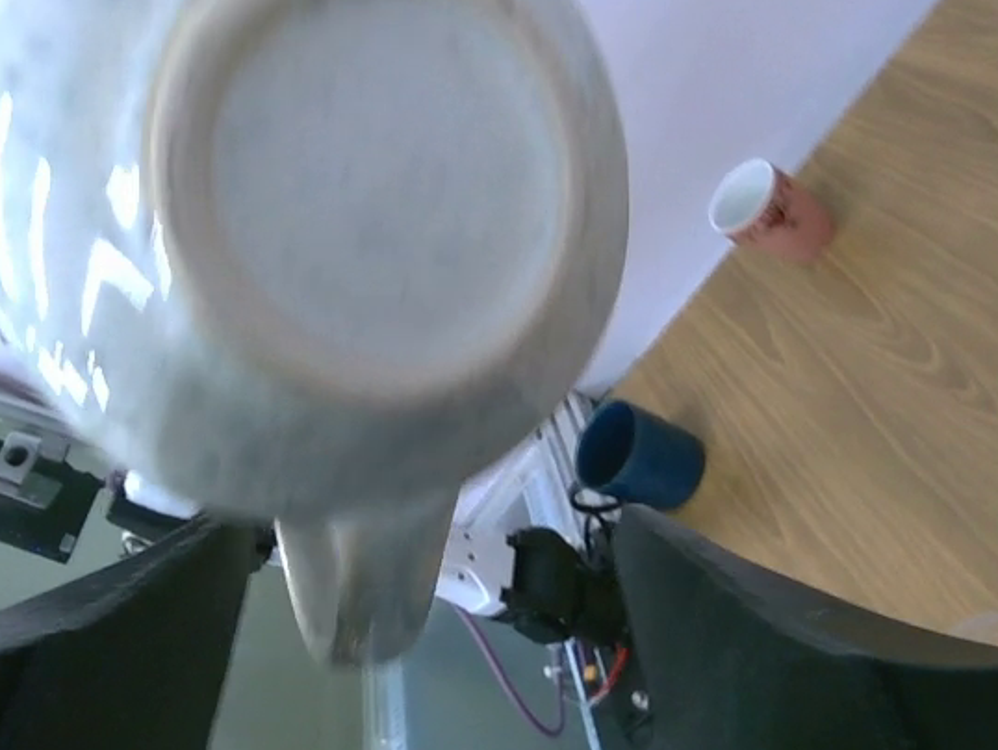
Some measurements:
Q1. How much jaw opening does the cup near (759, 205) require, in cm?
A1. about 5.9 cm

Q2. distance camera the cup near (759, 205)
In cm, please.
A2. about 58.7 cm

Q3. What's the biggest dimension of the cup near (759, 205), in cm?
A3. about 10.2 cm

